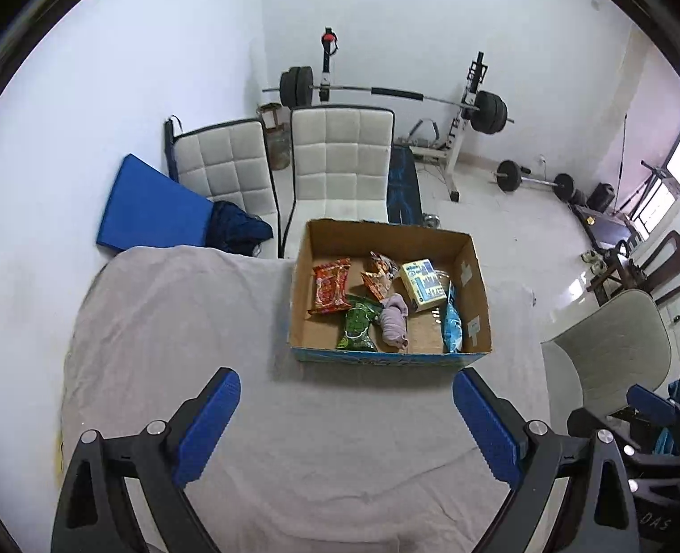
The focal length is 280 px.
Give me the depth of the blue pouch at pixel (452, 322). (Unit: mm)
513 mm
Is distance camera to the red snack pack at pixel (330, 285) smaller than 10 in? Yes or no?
No
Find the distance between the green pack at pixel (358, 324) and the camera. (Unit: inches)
19.5 in
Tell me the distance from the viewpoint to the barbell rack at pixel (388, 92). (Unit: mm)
1397 mm
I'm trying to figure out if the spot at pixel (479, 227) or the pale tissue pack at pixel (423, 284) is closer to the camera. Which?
The pale tissue pack at pixel (423, 284)
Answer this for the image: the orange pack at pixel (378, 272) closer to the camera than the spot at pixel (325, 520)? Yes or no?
No
